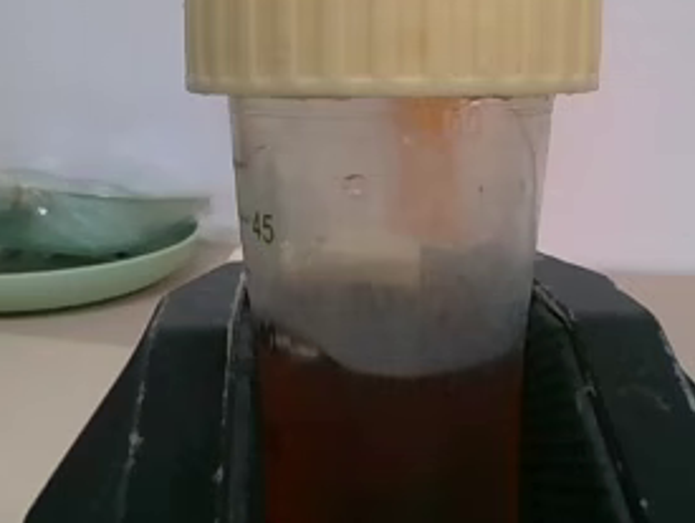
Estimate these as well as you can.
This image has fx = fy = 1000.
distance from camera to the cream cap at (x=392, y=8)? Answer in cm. Approximately 6.8 cm.
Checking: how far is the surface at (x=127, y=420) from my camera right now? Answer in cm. Approximately 6.8 cm.
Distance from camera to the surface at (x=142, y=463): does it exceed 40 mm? Yes.
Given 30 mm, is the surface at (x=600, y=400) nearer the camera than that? No.
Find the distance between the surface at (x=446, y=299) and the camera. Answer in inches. Approximately 3.0 in.
